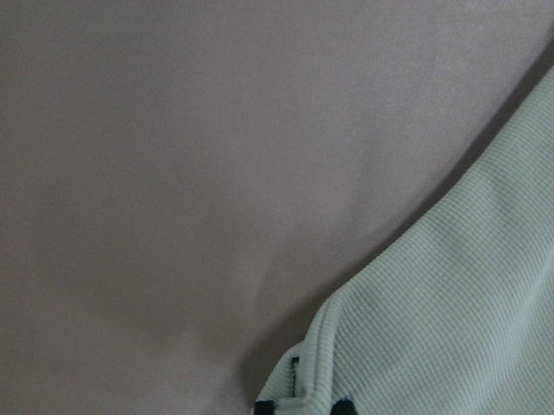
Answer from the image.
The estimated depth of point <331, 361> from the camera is 14.7 centimeters.
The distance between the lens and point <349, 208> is 16.6 centimeters.
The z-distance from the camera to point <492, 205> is 16.9 centimeters.
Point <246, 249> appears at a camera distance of 15.9 centimeters.
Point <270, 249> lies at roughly 16.0 centimeters from the camera.
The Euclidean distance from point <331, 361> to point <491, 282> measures 7.3 centimeters.
